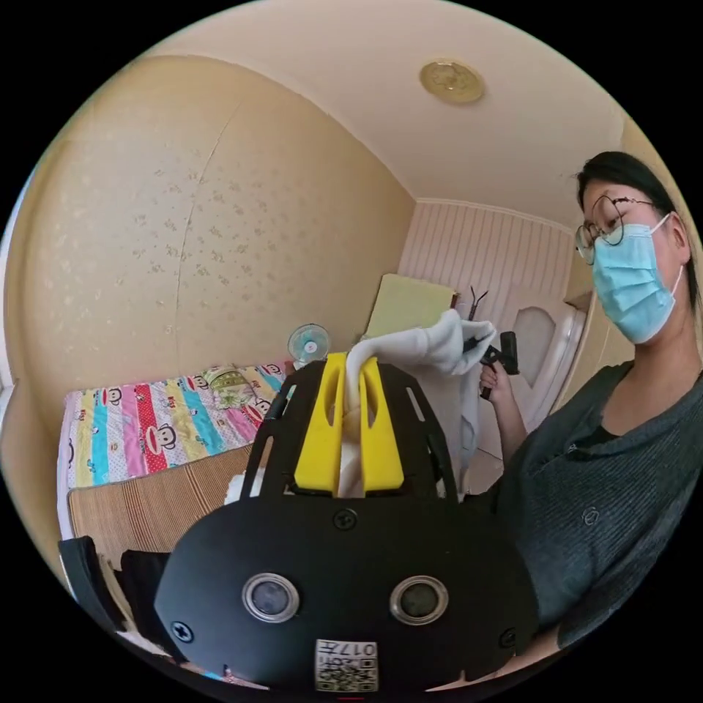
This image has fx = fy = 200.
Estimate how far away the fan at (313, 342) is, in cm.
168.8
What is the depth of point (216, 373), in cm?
125.9
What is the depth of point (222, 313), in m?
1.191
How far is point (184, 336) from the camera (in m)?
1.053
